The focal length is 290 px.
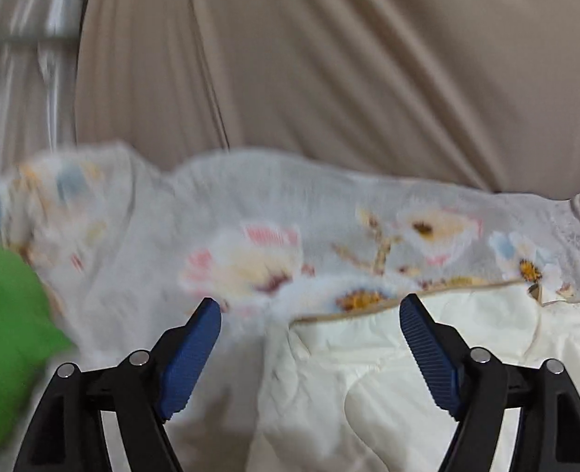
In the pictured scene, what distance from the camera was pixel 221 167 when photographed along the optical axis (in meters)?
0.54

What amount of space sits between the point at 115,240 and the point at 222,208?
20.0cm

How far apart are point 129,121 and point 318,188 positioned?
1.490 feet

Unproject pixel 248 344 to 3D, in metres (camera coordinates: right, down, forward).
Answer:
(-0.046, 0.116, 0.294)

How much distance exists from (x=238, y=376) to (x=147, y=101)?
561mm

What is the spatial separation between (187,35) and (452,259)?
61.9 cm

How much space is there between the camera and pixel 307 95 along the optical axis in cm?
48.8

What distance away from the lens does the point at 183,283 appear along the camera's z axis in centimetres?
37.2

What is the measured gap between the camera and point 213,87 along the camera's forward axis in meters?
0.50

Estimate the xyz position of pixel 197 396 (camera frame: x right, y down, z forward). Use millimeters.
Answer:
(-89, 152, 234)

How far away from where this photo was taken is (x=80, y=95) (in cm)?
45.7

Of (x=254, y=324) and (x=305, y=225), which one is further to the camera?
(x=305, y=225)

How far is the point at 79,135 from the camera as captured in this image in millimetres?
507

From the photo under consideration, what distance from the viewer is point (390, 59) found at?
0.41m

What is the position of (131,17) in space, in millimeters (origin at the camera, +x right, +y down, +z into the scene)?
(-343, -445, 400)

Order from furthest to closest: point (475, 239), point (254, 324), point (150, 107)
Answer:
point (150, 107) → point (475, 239) → point (254, 324)

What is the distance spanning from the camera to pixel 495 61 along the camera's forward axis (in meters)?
0.35

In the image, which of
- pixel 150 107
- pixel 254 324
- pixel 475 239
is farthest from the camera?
pixel 150 107

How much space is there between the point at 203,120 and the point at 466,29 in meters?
0.54

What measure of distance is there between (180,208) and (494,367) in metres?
0.51

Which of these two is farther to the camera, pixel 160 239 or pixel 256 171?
pixel 256 171

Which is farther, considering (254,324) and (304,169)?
(304,169)

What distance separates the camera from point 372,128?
1.667 ft
